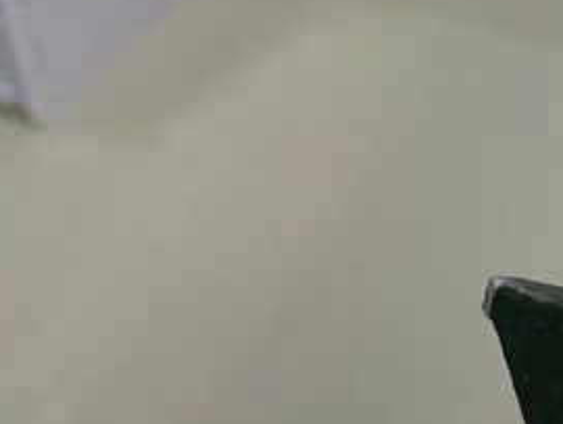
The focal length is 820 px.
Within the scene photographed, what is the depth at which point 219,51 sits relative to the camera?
0.325m

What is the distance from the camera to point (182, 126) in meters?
0.294

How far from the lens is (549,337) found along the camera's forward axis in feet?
0.314

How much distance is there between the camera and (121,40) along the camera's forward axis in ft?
1.057

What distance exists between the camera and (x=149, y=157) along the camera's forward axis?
0.282 meters

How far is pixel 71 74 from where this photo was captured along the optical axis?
299 mm

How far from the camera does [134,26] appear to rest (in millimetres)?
326

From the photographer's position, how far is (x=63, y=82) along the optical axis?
29.7 centimetres

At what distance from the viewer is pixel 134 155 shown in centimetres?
28.4
